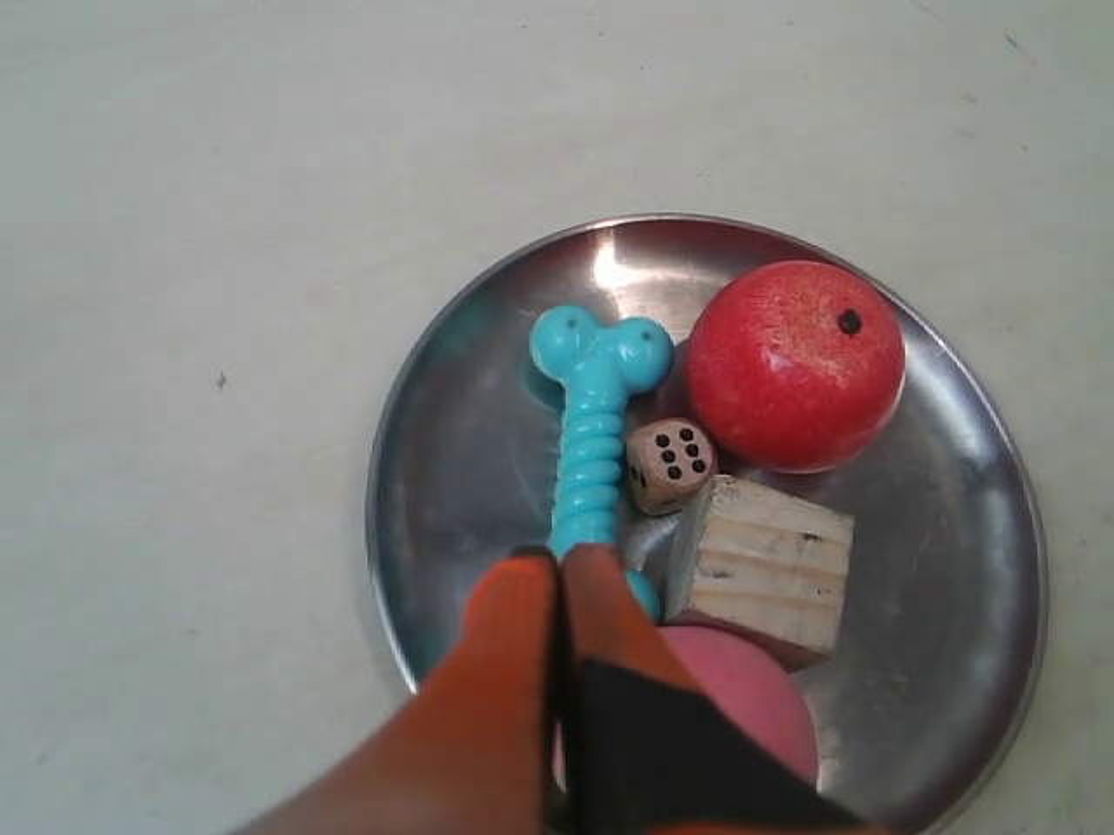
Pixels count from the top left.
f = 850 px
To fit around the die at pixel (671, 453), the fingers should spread three centimetres.
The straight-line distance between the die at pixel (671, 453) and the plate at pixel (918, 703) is thirteen centimetres.
